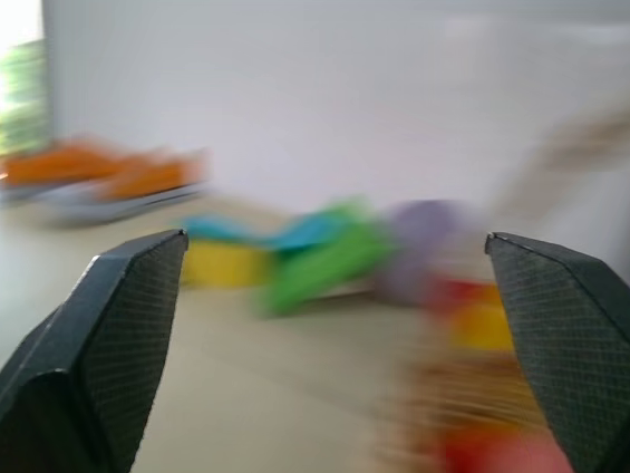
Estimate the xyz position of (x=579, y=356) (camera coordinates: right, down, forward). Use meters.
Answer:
(0.042, 0.019, 0.072)

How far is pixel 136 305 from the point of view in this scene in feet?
0.234

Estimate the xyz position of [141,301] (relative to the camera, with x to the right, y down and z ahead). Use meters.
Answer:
(-0.029, 0.011, 0.073)

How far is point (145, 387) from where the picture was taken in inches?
2.96

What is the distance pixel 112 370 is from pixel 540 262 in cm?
7.5

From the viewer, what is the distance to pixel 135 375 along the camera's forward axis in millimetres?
71

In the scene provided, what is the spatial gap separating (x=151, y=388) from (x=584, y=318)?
0.241ft

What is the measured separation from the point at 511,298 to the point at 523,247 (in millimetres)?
12

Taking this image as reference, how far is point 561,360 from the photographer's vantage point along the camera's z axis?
0.251 ft

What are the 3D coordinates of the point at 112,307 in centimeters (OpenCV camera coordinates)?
(-3.0, 1.0, 6.3)

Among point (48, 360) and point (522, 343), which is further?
point (522, 343)

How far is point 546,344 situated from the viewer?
0.266 feet

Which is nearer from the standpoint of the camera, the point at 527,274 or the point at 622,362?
the point at 622,362

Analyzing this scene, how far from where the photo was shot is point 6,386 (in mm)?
53

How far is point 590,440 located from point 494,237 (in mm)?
46

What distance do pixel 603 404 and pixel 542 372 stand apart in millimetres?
15

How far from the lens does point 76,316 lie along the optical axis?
6.1 cm

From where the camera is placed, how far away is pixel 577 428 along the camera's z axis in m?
0.073

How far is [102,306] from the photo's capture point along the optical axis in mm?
62

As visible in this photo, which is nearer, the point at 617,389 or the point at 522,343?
the point at 617,389

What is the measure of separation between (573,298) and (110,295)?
2.88 inches
